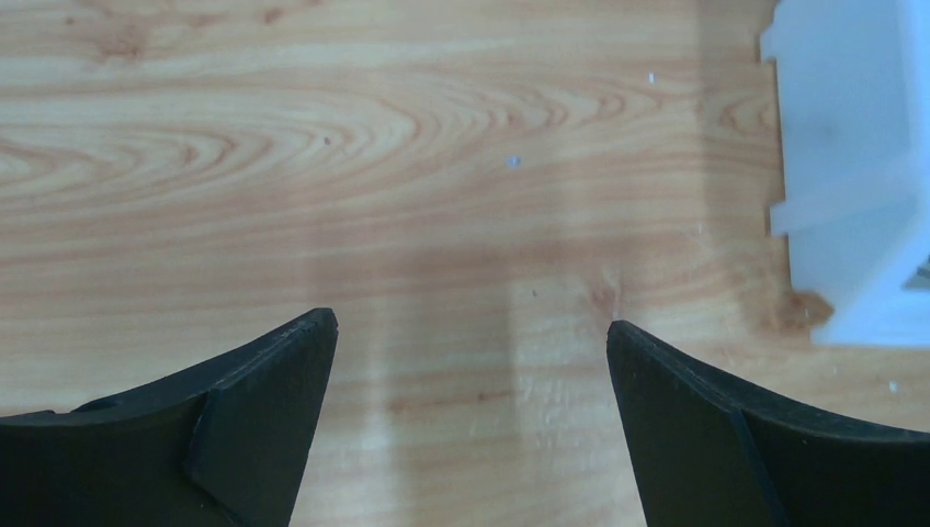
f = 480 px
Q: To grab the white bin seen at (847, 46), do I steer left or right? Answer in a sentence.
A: Relative to the gripper, the white bin is on the right.
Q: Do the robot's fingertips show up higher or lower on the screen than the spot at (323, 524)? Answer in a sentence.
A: In the picture, the robot's fingertips appear higher than the spot at (323, 524).
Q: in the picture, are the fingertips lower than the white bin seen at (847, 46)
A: Yes.
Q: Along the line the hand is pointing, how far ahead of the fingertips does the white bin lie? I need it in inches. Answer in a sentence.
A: Counting only the direction the gripper points, the white bin is ahead of the jaw tips by 4.4 inches.
